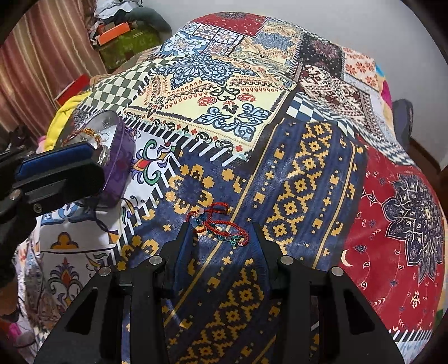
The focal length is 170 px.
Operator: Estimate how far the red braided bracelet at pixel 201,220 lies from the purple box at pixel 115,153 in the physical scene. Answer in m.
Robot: 0.092 m
